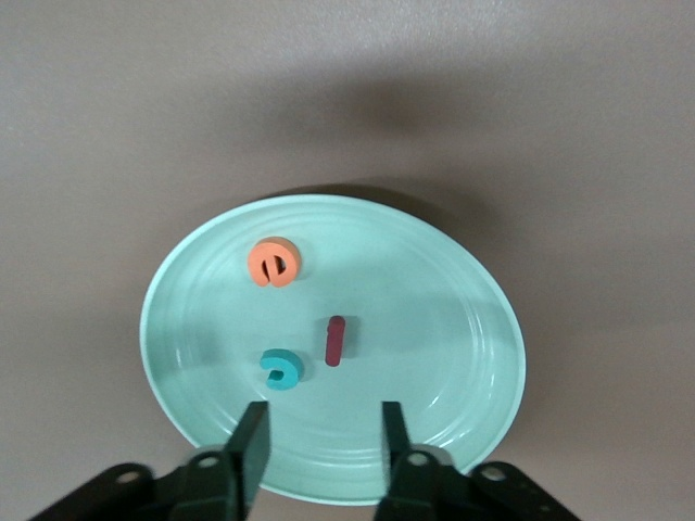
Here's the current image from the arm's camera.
depth of the green plate at (467, 326) (inches) = 8.3
depth reading for the spot at pixel (176, 119) (inches) = 7.5
line length the green plate at (467, 326) to the spot at pixel (98, 163) (inches) = 7.8
